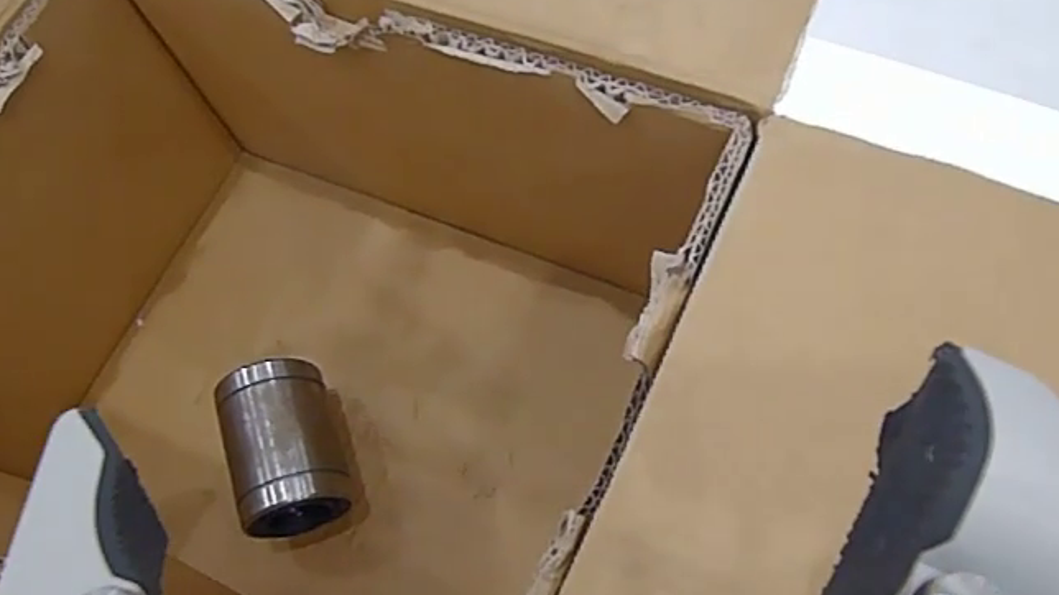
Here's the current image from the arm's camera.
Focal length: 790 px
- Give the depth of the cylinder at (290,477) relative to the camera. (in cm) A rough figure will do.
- 34 cm, roughly.
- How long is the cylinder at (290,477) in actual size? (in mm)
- Looks like 84 mm.
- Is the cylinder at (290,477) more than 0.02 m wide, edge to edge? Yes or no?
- yes
